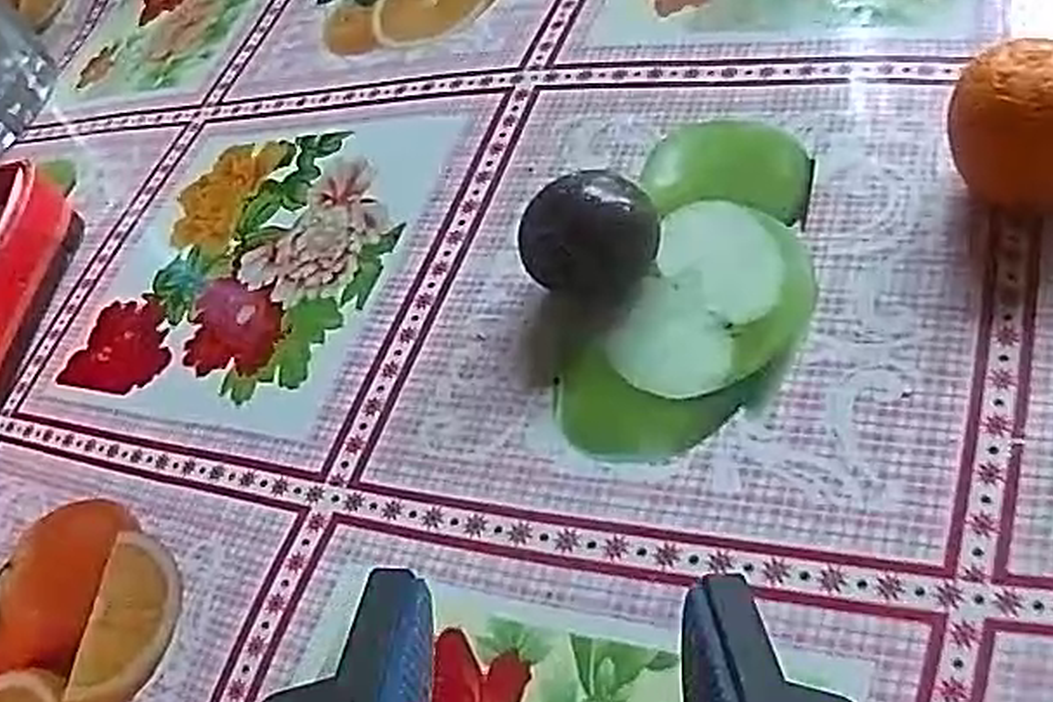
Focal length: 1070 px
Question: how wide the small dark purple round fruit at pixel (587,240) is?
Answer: around 2.8 centimetres

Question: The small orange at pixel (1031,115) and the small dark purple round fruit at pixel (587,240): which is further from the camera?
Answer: the small dark purple round fruit

